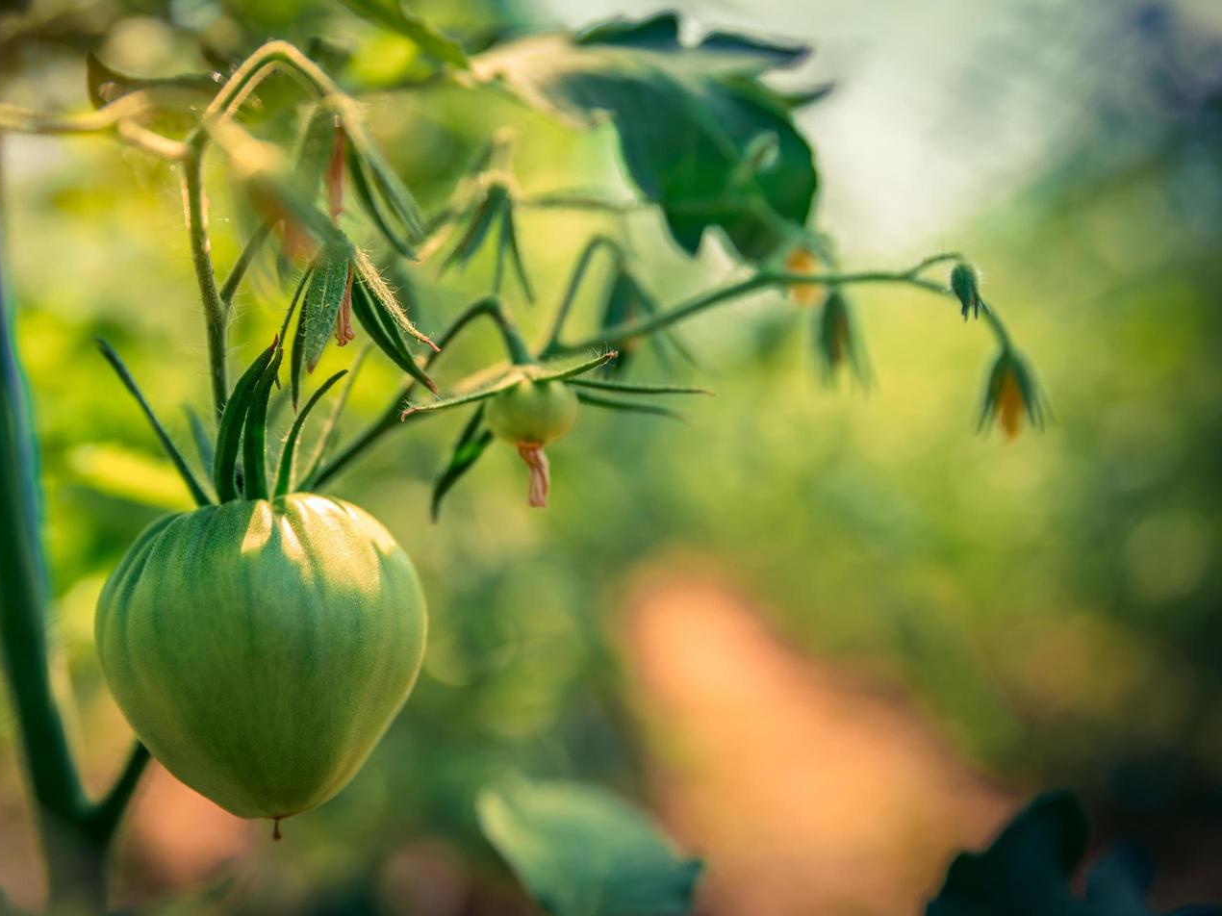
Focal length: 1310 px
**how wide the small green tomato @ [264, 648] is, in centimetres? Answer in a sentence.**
The real width of the small green tomato @ [264, 648] is roughly 5.4 centimetres.

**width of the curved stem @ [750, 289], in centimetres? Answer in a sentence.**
The curved stem @ [750, 289] has a width of 0.3 centimetres.

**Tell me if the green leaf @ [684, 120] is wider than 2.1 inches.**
no

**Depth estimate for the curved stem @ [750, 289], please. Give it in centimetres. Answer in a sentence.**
Relative to the camera, the curved stem @ [750, 289] sits at a depth of 29.5 centimetres.

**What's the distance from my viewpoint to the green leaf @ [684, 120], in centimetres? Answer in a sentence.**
Measured from the camera, the green leaf @ [684, 120] is 31.0 centimetres away.

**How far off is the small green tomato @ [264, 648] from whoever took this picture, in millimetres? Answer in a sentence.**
The estimated depth of the small green tomato @ [264, 648] from the camera is 216 millimetres.

